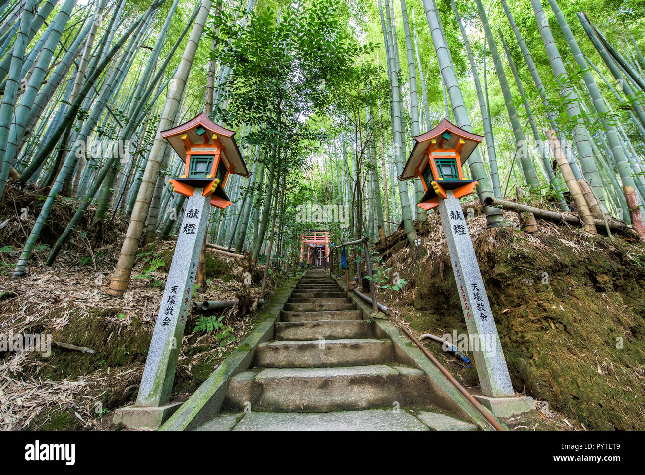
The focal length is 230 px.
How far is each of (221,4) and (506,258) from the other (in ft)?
16.6

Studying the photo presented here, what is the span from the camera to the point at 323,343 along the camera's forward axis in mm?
2705

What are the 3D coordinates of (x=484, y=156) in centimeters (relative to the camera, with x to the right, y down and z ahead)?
(997, -499, 1411)

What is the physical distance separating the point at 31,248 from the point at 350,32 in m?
10.3

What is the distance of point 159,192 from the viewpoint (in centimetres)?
390

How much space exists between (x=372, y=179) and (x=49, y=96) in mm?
6683

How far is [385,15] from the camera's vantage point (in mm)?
5734

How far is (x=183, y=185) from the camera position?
2.32 m

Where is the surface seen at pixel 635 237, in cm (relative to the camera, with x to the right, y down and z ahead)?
(379, 0, 278)

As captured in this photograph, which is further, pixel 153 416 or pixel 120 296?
pixel 120 296

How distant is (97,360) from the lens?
2.05m

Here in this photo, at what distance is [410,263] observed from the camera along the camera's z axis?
3732mm

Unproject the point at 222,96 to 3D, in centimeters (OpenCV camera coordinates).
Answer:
(-160, -225, 365)

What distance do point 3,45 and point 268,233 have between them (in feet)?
27.2

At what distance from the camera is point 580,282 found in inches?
91.1

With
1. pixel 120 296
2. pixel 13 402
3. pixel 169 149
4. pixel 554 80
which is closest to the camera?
pixel 13 402

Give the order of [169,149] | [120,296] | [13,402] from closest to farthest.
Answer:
[13,402] → [120,296] → [169,149]

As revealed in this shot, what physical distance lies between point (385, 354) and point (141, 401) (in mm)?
2310

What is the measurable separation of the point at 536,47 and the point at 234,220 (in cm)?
971

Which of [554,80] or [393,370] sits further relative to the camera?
[554,80]

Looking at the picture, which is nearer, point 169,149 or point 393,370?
point 393,370

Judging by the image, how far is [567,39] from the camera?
3523 mm

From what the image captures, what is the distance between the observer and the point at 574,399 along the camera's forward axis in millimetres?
1790
